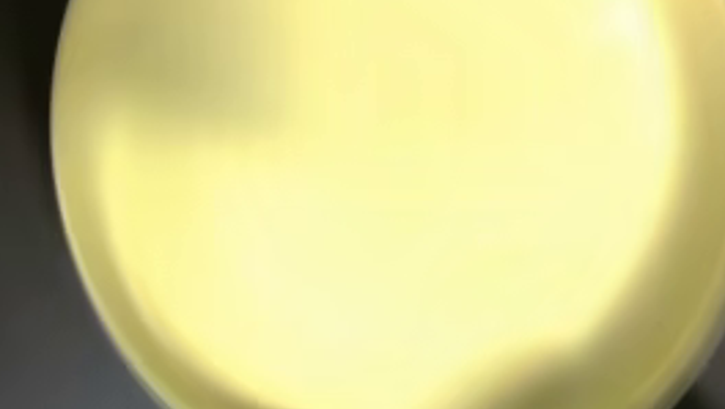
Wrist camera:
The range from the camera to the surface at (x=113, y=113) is 204 millimetres.
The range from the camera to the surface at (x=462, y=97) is 240 millimetres.
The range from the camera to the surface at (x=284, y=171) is 223 millimetres.
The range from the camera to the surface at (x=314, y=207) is 226 millimetres.
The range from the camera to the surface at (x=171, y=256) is 211 millimetres.
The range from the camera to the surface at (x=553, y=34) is 248 millimetres.
